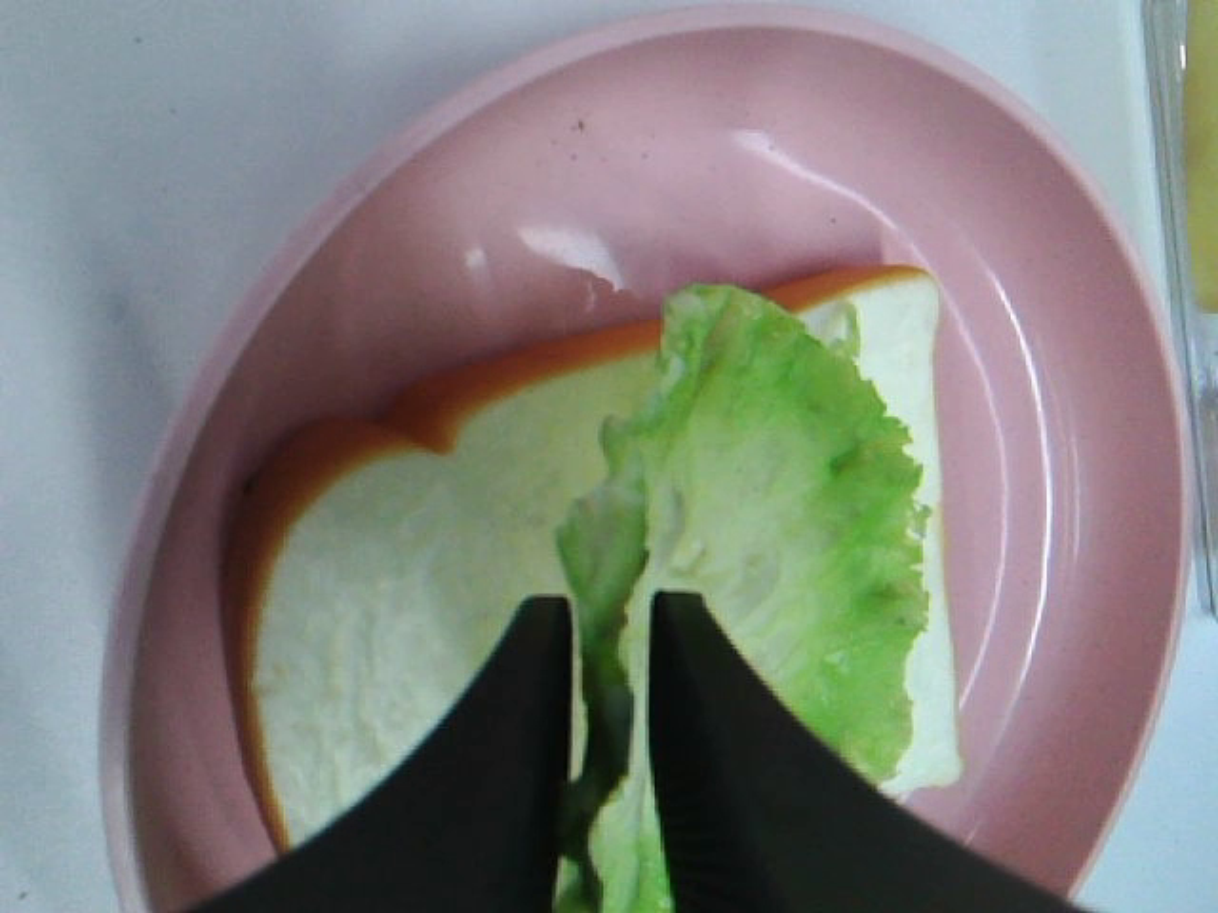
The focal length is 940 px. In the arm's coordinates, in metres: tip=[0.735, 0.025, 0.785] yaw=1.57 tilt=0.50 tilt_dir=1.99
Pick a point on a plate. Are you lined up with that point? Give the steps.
Plate: pixel (708, 143)
Spot straight below the gripper: (536, 603)
Offset right in the image ≈ 0.043 m
Offset up in the image ≈ 0.071 m
Image right, in the arm's axes = (cos(yaw), sin(yaw)) = (cos(1.57), sin(1.57)) = (0.001, 1.000)
Image up, in the arm's axes = (-sin(yaw), cos(yaw)) = (-1.000, 0.001)
Move = offset right × image right + offset up × image up = 0.043 × (0.001, 1.000) + 0.071 × (-1.000, 0.001) = (-0.071, 0.043) m
Target = tip + move = (0.735, 0.025) + (-0.071, 0.043) = (0.664, 0.068) m
Distance to move = √((-0.071)² + 0.043²) = 0.083 m
Lined up (within 0.02 m)? 0.083 ≥ 0.02, so no
